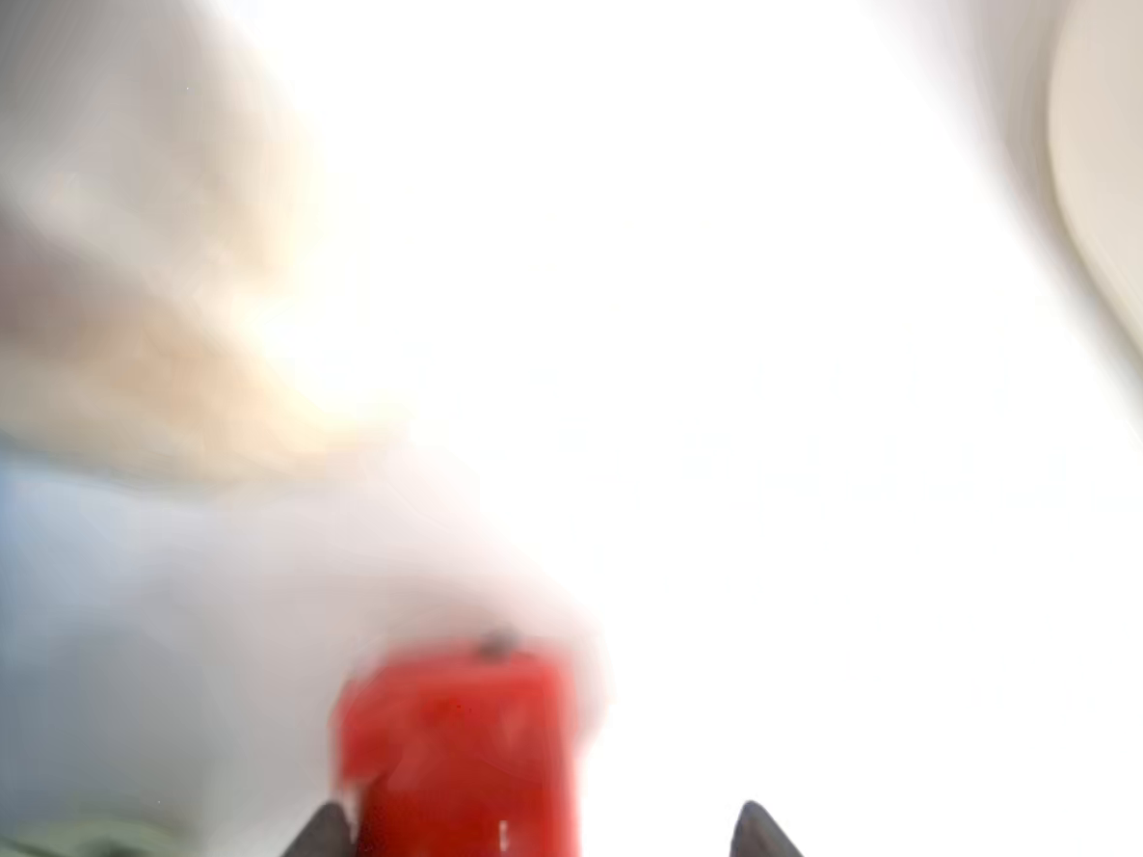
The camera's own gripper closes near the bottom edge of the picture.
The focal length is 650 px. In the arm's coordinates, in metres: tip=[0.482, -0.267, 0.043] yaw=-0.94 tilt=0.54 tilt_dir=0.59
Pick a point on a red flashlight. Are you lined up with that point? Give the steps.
Red flashlight: pixel (467, 847)
Going straight down, the gripper lands at: (538, 827)
Error right in the picture ≈ -0.009 m
Error up in the picture ≈ 0.003 m
Picture right, in the arm's axes = (cos(yaw), sin(yaw)) = (cos(-0.94), sin(-0.94)) = (0.590, -0.808)
Picture up, in the arm's axes = (-sin(yaw), cos(yaw)) = (0.808, 0.590)
Move = error right × picture right + error up × picture up = -0.009 × (0.590, -0.808) + 0.003 × (0.808, 0.590) = (-0.003, 0.009) m
New position = tip + move = (0.482, -0.267) + (-0.003, 0.009) = (0.479, -0.258) m
Distance to move = √((-0.003)² + 0.009²) = 0.009 m
Lined up (within 0.02 m)? 0.009 < 0.02, so yes
